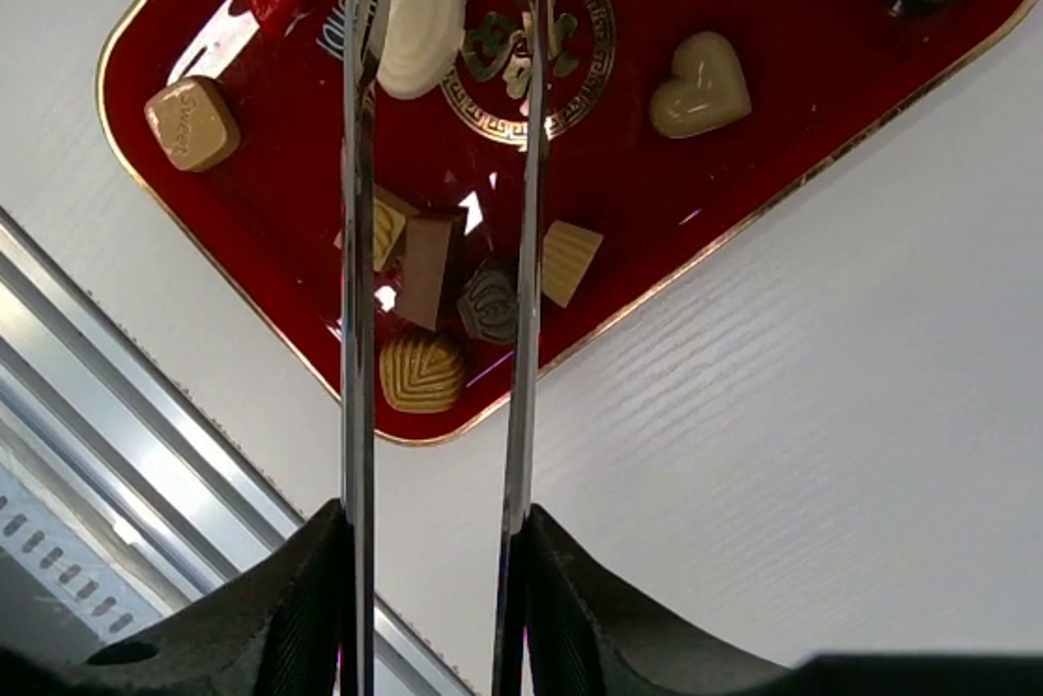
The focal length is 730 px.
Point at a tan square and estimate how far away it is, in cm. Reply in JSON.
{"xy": [571, 247], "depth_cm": 22.5}
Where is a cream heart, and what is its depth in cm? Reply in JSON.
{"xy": [703, 98], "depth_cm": 20.7}
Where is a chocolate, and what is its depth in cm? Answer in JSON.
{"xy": [488, 296], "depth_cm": 23.6}
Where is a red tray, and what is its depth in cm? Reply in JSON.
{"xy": [832, 62], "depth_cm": 20.8}
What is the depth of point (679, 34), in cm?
21.2
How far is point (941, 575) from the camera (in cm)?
26.8
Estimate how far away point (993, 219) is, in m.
0.22
